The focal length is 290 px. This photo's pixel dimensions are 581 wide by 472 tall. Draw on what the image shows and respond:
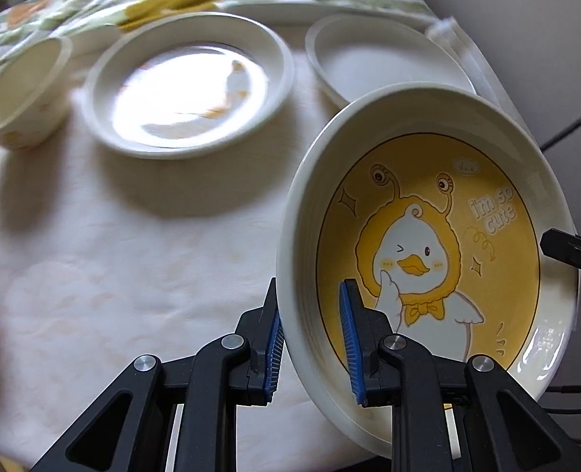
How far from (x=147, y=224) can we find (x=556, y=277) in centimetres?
27.2

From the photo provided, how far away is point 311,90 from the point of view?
0.232m

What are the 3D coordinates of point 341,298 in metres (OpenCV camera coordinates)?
(0.019, 0.024, 0.107)

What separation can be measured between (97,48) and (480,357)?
0.381m

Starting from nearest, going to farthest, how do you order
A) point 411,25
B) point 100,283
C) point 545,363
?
point 545,363 < point 100,283 < point 411,25

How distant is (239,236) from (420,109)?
0.130m

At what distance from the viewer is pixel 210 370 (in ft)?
0.224

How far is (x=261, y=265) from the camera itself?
179mm

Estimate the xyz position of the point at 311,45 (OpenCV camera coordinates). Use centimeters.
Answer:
(1.6, -17.2, 22.4)

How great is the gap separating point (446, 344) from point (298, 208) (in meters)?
0.103

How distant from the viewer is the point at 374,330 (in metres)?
0.084

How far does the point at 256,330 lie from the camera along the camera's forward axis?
3.45 inches

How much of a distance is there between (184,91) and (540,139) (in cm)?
84.2

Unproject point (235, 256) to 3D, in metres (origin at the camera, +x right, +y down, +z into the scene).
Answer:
(-0.034, 0.013, 0.178)

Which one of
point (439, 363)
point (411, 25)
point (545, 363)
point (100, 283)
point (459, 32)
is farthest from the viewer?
point (411, 25)

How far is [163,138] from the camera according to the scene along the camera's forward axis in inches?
7.78

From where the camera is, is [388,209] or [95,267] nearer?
[388,209]

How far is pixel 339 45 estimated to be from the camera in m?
0.260

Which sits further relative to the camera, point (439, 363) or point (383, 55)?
point (383, 55)

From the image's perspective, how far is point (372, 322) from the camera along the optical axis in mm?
88

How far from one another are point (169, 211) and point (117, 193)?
44mm

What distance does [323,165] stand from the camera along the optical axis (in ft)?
0.376

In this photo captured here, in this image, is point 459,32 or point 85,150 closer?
point 85,150
